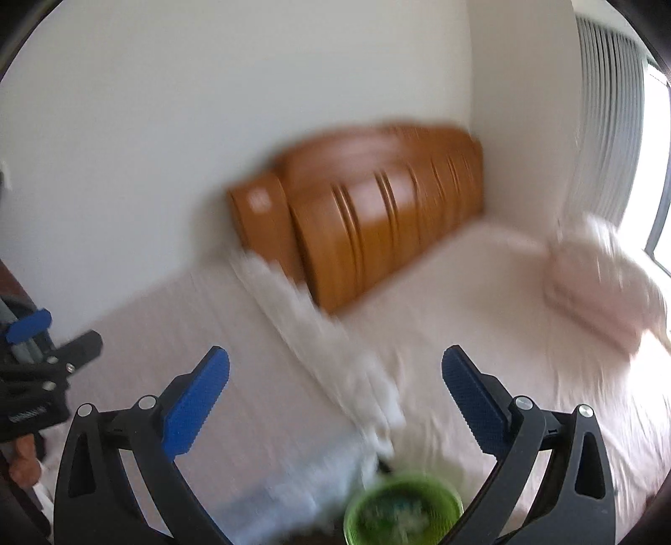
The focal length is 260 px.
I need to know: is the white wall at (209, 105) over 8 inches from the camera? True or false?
True
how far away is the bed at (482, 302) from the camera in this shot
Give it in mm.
That's 889 millimetres.
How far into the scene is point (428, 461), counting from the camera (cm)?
49.0 centimetres or so.
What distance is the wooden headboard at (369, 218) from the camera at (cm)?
It's roughly 81.9 centimetres from the lens.
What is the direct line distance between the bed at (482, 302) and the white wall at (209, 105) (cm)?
They're about 110.8 centimetres apart.
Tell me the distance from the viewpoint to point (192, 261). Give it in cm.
I'd estimate 65.5 centimetres.
